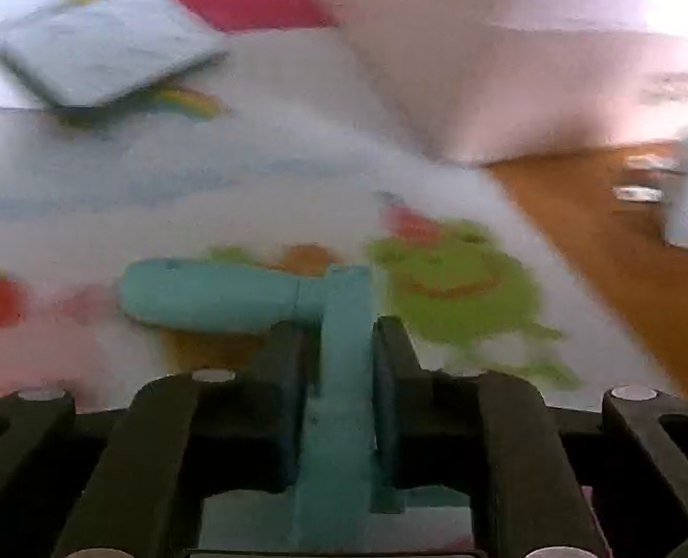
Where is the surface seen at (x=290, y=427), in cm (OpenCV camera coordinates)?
(-0.7, 1.9, 10.0)

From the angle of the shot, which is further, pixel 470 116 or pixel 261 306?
pixel 470 116

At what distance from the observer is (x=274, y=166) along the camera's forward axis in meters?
0.228

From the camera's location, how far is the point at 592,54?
0.756 ft

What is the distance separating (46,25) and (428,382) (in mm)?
172

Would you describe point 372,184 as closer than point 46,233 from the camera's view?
No

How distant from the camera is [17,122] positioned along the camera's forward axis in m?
0.216

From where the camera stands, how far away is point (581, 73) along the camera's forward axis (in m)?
0.235

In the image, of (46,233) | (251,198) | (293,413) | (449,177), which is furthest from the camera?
(449,177)

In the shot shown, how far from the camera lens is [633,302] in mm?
215

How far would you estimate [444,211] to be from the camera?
0.229 metres

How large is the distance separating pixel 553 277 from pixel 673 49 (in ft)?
0.324

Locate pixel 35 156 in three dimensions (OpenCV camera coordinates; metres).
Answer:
(-0.087, -0.032, 0.208)

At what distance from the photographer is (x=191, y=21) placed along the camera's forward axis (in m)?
0.259

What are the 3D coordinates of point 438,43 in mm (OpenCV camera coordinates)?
(30, -73, 237)

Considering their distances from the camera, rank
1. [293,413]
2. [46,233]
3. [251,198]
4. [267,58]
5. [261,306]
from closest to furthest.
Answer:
[293,413], [261,306], [46,233], [251,198], [267,58]

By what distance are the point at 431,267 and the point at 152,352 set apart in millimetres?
79

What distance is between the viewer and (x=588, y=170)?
25.8cm

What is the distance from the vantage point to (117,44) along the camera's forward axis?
227 millimetres

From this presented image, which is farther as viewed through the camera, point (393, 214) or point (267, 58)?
point (267, 58)

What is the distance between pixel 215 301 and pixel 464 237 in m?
0.084

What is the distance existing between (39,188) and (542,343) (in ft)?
0.455

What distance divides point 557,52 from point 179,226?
0.122 m
